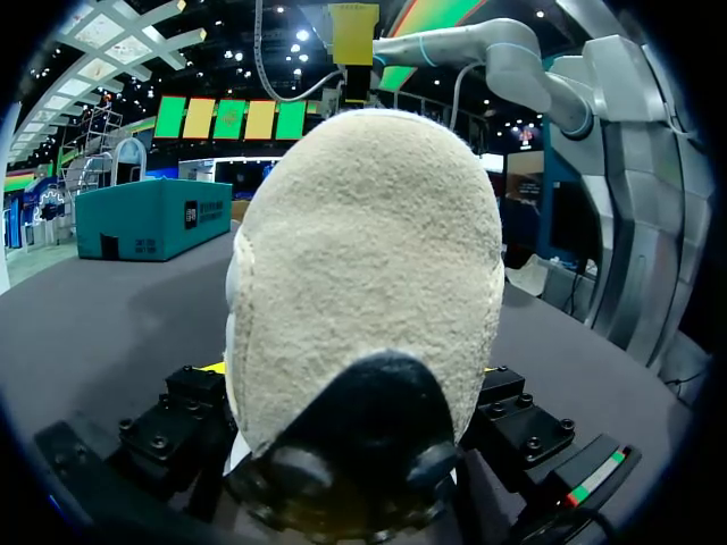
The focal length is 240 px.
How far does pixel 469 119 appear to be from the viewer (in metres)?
2.175

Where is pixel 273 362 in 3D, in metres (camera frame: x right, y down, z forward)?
(-0.018, 0.020, 0.048)

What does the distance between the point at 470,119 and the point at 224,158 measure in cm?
428.5

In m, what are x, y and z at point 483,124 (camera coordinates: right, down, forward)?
(1.543, -1.782, 2.200)

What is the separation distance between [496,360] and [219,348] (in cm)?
21.3

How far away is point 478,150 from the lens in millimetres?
2281

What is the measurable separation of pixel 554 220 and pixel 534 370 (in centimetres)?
125.8

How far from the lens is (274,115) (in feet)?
12.445

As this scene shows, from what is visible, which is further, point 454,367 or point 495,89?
point 495,89

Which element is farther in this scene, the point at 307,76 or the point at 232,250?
the point at 307,76

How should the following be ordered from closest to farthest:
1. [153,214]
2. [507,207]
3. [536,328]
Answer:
[536,328] < [153,214] < [507,207]

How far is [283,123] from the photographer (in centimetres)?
388.6

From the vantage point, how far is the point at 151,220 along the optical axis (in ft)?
0.929

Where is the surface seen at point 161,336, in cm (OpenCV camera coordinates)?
(-15.5, 5.2, 14.0)

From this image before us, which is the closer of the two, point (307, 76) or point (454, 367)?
point (454, 367)

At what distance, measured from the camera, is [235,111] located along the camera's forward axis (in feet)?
11.674

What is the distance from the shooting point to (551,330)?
20.3cm

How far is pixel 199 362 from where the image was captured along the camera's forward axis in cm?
12.7

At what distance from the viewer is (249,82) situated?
3379 millimetres

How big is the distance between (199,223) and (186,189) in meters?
0.096

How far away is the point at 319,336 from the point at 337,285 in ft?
0.038

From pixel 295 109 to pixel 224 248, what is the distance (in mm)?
4717

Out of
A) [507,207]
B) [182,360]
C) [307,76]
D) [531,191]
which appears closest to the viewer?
[182,360]
